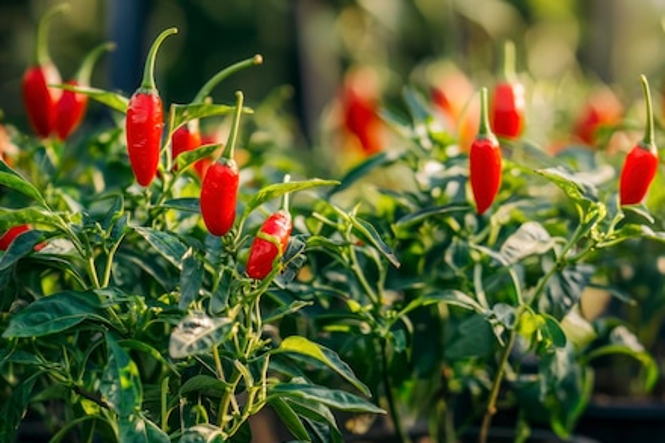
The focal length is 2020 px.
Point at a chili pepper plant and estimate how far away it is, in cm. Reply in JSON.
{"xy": [469, 285], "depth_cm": 117.5}
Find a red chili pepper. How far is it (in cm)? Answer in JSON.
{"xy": [145, 120], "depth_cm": 103.6}
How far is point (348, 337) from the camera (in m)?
1.156
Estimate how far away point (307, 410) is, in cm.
107.1
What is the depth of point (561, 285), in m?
1.165
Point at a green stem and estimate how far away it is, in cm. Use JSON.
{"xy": [496, 393], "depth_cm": 121.1}
